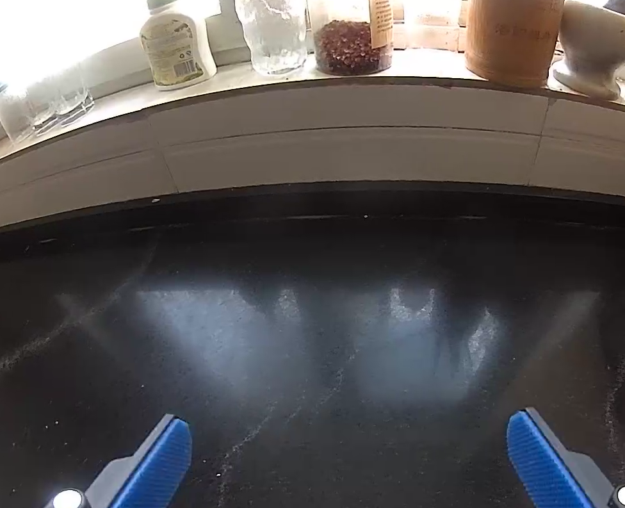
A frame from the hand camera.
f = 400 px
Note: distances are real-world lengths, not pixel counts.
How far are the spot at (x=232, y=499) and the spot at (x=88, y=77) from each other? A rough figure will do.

around 56 centimetres

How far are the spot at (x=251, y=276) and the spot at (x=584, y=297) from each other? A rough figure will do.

around 38 centimetres

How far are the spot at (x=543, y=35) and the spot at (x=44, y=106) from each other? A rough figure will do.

around 63 centimetres

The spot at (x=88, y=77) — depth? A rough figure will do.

around 46 centimetres

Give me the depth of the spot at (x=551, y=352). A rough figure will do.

around 32 centimetres

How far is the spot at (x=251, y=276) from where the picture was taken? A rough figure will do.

around 44 centimetres

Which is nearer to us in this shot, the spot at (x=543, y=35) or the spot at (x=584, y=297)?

the spot at (x=543, y=35)

